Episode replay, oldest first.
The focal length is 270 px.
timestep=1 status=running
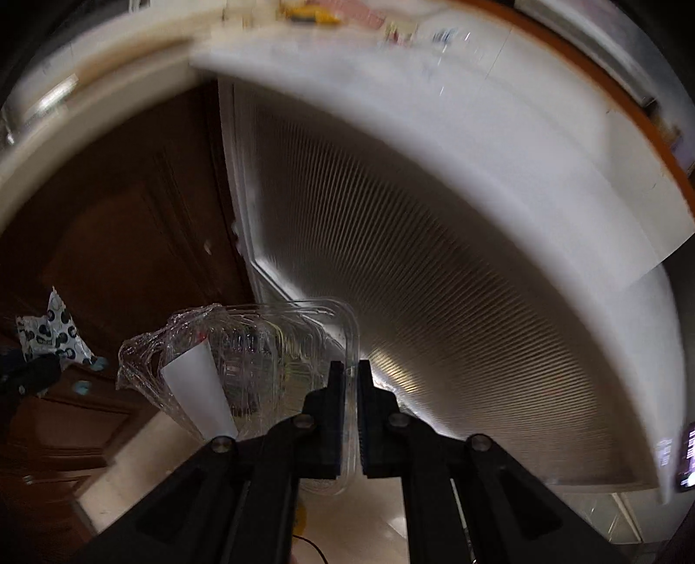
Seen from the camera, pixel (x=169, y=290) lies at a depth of 358 mm.
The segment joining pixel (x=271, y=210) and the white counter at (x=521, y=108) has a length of 286 mm.
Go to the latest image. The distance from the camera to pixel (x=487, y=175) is 99 mm.
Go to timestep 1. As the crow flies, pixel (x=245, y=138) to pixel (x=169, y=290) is 293 mm.
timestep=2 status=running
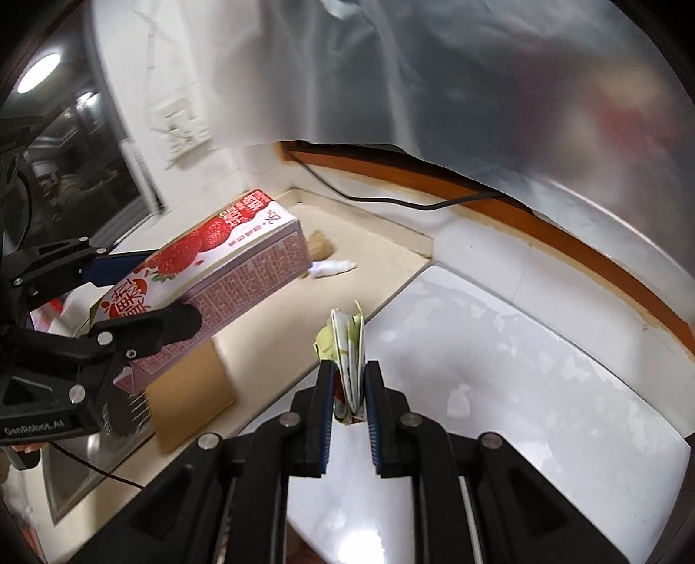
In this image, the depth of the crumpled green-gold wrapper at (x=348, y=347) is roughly 124 mm.
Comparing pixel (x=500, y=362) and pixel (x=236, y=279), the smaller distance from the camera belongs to pixel (x=236, y=279).
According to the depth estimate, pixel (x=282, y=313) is 405 mm from the camera.
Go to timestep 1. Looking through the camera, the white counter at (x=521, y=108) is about 176 mm away.
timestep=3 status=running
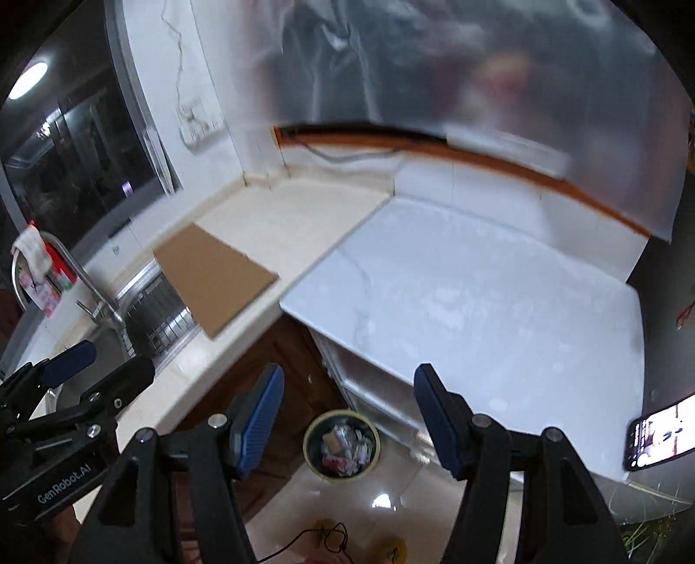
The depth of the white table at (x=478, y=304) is 370 mm.
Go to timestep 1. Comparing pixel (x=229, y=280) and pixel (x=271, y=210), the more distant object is pixel (x=229, y=280).
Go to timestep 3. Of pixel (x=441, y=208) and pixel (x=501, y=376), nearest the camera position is pixel (x=501, y=376).
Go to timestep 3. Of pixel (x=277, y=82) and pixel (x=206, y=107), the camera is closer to pixel (x=277, y=82).
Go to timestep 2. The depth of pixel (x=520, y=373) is 269 mm.
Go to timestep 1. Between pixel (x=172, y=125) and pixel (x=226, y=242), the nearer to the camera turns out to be pixel (x=172, y=125).
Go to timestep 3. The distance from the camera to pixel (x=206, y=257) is 564 mm.
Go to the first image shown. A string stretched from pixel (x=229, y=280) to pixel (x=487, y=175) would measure 486 mm.
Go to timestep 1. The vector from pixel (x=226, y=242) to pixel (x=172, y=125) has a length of 238 mm.
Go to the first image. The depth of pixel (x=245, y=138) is 185 mm.
